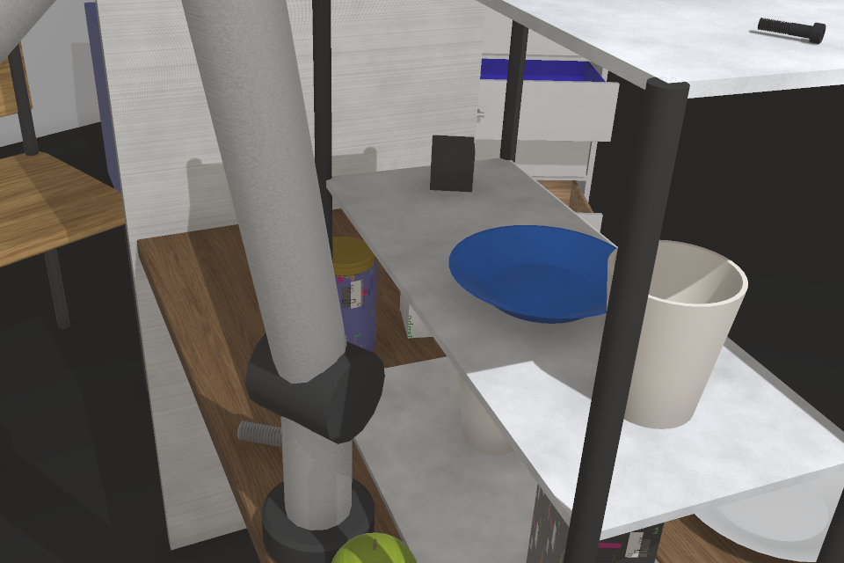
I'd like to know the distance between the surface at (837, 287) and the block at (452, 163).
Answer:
About 208.6 centimetres
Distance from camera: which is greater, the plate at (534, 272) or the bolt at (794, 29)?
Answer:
The plate
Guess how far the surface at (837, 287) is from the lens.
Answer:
About 255.8 centimetres
